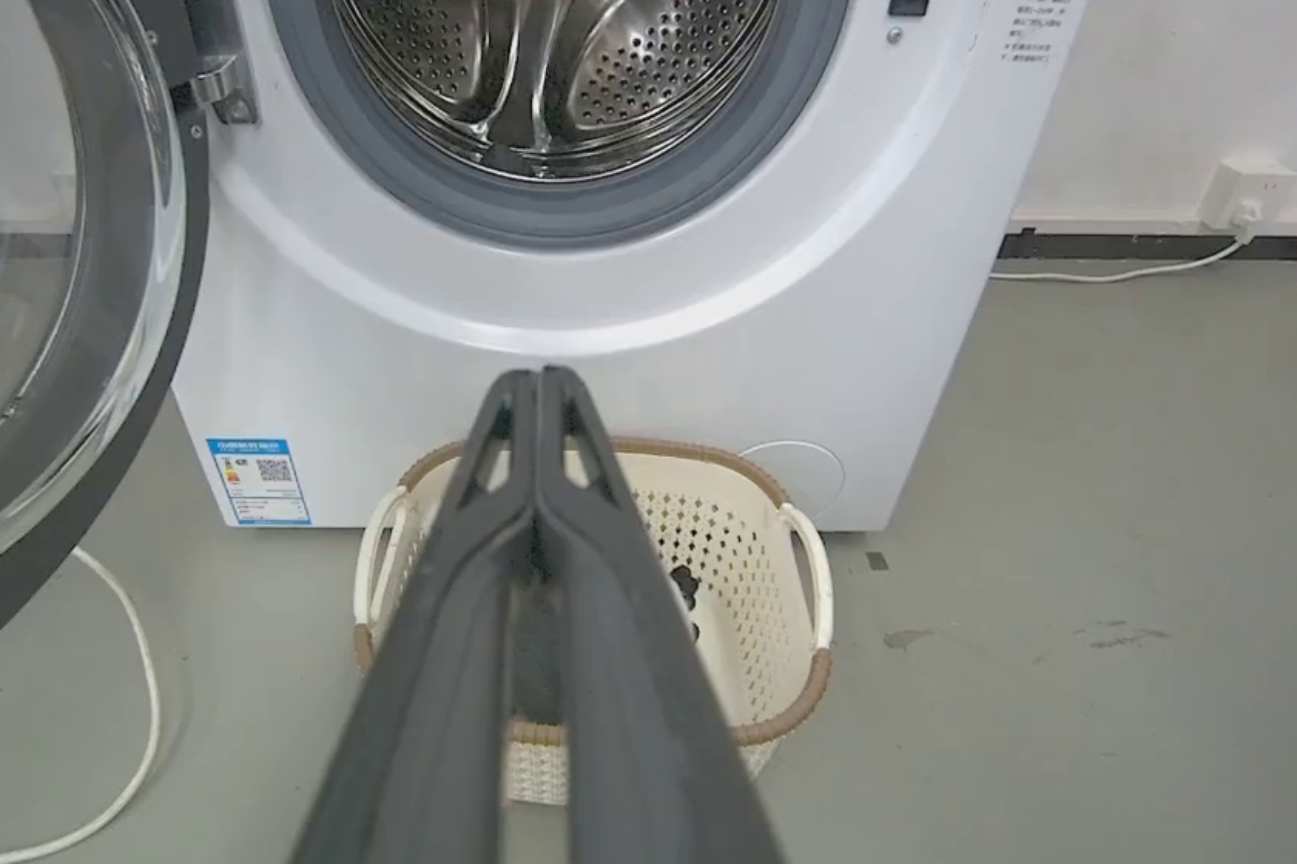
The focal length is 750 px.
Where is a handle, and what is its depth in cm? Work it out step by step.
Location: (791, 514)
Endpoints: (798, 509), (831, 638)
Apparent span = sqrt((831 - 798)^2 + (638 - 509)^2) = 133 px
Actual span ≈ 8.9 cm
Depth = focal length * actual span / apparent span = 750 * 8.9 / 133 = 50.2 cm
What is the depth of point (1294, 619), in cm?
62.9
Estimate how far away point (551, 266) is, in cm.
53.3
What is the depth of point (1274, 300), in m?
1.020
